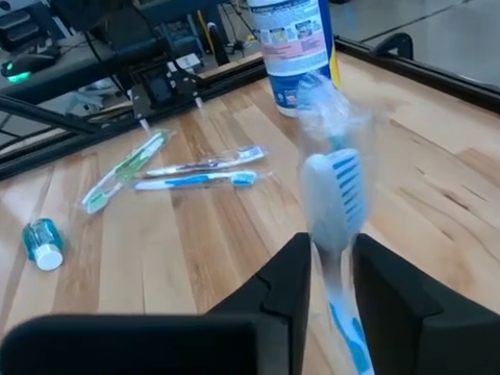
Up or down in my own frame, to aim at the white cap at (47, 253)?
a) up b) down
Answer:
b
The toothbrush at (242, 178) - right of the hand or not?
a) Yes b) No
Answer:
b
The white cap at (47, 253) is to the right of the end effector, true?
a) No b) Yes
Answer:
a
How much approach distance remains between the fingertips and the toothbrush at (242, 178)?
a) 0.540 meters b) 0.306 meters
Answer:
b
find the forward offset of the white cap at (47, 253) from the fingertips along the gripper's pointing direction
a) 0.137 meters b) 0.367 meters c) 0.083 meters d) 0.224 meters
Answer:
d
